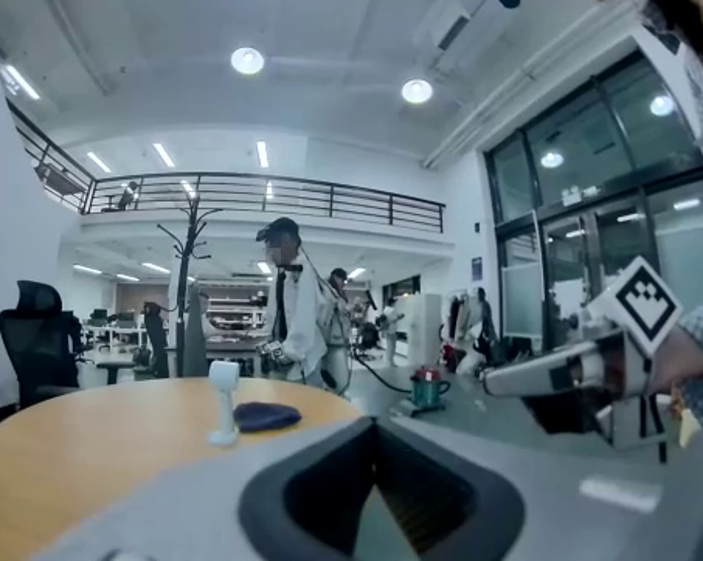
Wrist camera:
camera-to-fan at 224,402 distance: 0.39m
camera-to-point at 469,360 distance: 3.43m
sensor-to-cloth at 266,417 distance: 0.45m
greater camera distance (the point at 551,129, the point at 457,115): the point at 457,115
